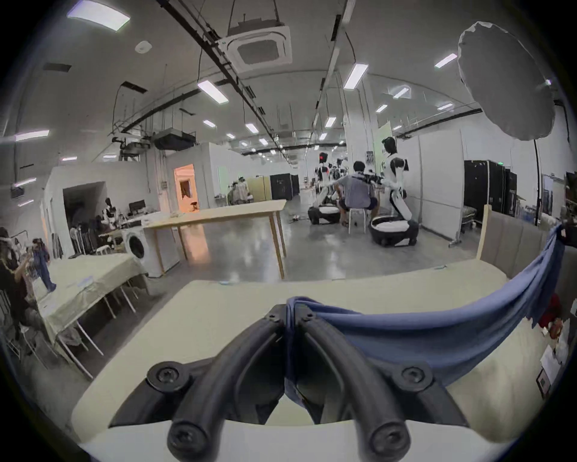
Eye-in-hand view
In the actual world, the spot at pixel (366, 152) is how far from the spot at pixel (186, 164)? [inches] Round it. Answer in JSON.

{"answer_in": 270}

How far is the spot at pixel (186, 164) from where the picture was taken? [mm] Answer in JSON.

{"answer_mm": 5920}

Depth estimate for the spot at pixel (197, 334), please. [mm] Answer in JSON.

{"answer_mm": 536}

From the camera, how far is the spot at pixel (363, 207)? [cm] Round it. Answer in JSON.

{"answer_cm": 265}

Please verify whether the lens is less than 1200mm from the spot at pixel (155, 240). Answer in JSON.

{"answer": false}

